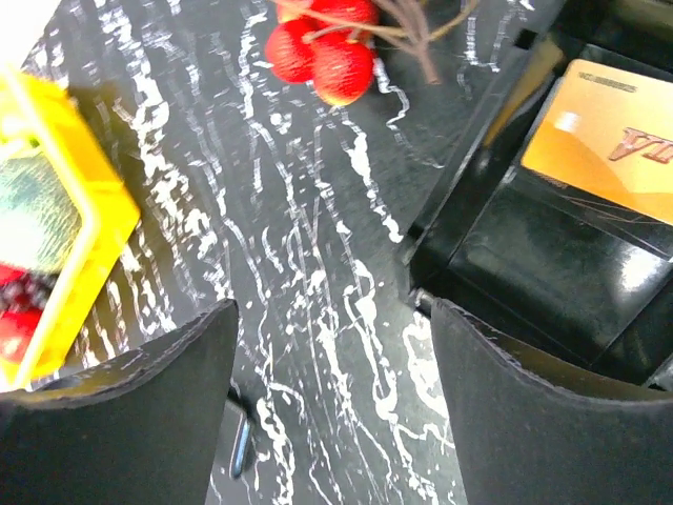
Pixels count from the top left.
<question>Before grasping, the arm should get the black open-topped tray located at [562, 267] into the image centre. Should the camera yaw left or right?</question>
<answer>right</answer>
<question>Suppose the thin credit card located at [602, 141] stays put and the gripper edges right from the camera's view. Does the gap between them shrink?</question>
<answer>yes</answer>
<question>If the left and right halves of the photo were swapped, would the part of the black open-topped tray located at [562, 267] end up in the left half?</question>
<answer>yes</answer>
